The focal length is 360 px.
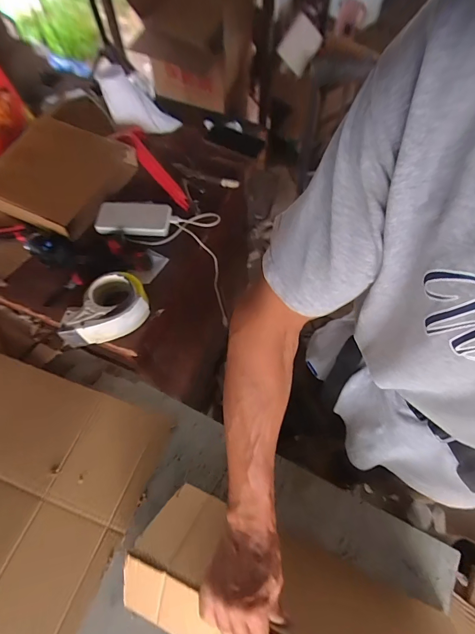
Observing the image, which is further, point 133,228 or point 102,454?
point 133,228

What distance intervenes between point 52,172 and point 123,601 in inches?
35.74

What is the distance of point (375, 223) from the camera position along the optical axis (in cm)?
26.4

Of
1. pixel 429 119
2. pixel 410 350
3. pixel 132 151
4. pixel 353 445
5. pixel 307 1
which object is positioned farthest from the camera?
pixel 307 1

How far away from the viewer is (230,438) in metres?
0.426

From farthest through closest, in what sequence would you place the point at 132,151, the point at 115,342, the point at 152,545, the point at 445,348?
1. the point at 132,151
2. the point at 115,342
3. the point at 152,545
4. the point at 445,348

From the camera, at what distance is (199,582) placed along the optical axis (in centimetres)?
44.2

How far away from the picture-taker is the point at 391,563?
1.947 ft

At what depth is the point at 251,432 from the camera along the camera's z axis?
1.331 feet

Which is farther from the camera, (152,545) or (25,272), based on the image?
(25,272)

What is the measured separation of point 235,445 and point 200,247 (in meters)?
0.546

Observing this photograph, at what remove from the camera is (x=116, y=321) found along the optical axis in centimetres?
67.9

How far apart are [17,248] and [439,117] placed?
0.888 metres

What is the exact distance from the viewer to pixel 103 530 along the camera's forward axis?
614mm

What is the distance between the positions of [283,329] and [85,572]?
1.754ft

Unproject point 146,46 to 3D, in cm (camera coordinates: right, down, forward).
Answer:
(-47.3, -139.9, 189.1)

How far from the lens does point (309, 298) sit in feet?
1.079

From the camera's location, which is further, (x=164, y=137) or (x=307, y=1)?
(x=307, y=1)

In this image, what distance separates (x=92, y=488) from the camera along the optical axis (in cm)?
63.8

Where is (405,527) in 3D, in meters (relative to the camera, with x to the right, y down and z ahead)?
(0.277, 0.346, 0.600)

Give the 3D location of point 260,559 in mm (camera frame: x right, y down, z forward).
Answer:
(26, 274, 413)

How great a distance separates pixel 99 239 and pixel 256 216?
1.133 m

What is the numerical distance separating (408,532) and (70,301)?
76.7 centimetres
